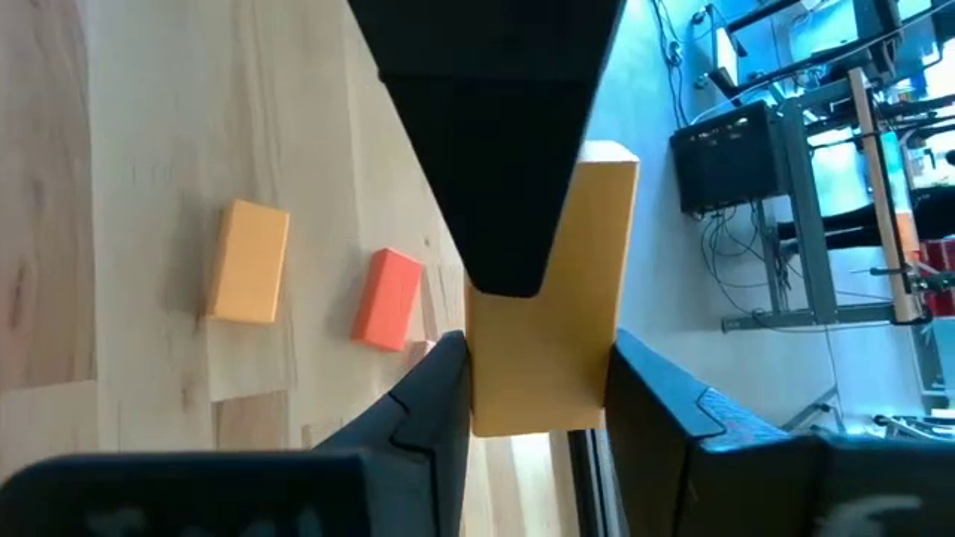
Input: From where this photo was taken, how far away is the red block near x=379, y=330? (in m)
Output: Its depth is about 0.294 m.
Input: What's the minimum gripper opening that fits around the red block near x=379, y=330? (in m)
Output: Something like 0.032 m.
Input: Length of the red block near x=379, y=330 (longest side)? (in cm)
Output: It's about 6.1 cm long.
